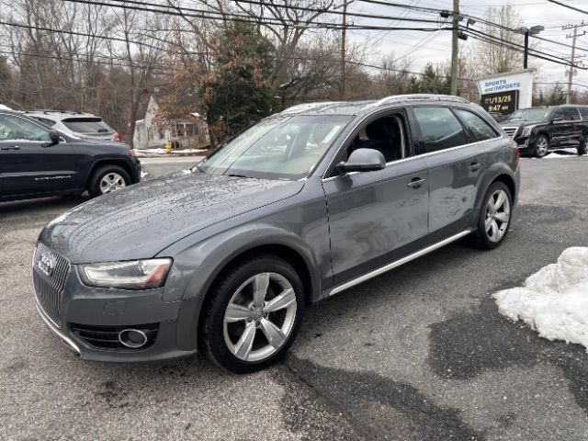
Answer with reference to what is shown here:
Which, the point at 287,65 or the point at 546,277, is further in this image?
the point at 287,65

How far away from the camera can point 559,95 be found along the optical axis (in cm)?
4912

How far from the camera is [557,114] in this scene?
15.8 m

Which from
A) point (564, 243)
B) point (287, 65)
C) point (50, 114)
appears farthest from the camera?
point (287, 65)

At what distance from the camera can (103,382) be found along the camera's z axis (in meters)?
2.76

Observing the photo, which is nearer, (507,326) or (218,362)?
(218,362)

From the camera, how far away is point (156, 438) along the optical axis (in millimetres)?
2293

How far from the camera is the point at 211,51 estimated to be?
1009 inches

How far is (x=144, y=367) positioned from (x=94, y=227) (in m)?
0.93

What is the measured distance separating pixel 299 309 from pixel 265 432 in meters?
0.83

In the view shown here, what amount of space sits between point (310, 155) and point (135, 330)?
1741mm

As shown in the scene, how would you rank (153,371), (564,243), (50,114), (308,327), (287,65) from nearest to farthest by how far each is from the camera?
(153,371) < (308,327) < (564,243) < (50,114) < (287,65)

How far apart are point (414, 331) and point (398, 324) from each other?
143mm

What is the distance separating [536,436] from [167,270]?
78.4 inches

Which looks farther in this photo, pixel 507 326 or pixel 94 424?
pixel 507 326

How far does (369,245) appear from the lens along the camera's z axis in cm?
341

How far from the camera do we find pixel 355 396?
8.45ft

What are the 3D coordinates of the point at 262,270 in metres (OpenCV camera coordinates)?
(-0.19, 0.30, 2.73)

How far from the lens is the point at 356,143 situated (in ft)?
11.7

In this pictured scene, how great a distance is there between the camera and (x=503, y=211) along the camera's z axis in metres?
5.00

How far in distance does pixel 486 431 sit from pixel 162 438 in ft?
5.25

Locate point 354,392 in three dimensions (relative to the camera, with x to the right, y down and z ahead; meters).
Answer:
(0.34, 0.97, 2.61)

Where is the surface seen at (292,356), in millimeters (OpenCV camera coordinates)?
(-9, 894, 3021)
